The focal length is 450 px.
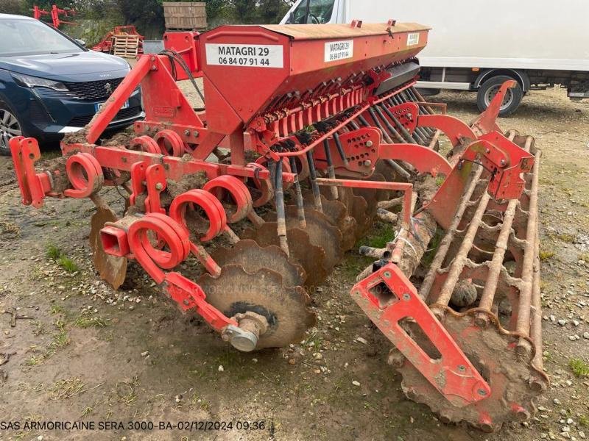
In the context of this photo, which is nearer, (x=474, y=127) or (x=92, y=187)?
(x=92, y=187)

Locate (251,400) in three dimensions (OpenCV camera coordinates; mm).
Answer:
(-243, 1016, 2535)

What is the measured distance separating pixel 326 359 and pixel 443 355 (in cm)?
97

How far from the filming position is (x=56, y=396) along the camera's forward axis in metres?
2.56

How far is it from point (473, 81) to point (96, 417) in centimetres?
950

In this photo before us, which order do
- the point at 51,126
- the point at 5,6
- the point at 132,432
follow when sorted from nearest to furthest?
the point at 132,432 → the point at 51,126 → the point at 5,6

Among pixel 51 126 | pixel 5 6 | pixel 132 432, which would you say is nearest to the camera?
pixel 132 432

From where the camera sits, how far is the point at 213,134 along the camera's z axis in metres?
3.29

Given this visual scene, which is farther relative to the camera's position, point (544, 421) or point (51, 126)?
point (51, 126)

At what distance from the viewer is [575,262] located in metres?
3.96

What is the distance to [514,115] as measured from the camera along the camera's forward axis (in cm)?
973

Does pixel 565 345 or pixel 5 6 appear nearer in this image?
pixel 565 345

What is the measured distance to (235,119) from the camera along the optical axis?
2.87m

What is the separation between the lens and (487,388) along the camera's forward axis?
2014 mm

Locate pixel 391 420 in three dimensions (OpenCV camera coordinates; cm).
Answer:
(52, 108, 242)

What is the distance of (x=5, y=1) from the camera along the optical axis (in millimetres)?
26219

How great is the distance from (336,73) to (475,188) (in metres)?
1.52

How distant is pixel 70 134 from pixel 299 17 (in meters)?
6.97

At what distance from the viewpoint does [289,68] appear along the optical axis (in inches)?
102

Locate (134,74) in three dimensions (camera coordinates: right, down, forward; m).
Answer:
(-1.25, -1.14, 3.50)

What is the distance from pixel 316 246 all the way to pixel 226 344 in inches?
34.4

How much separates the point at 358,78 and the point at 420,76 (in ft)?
20.8

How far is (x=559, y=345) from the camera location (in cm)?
300
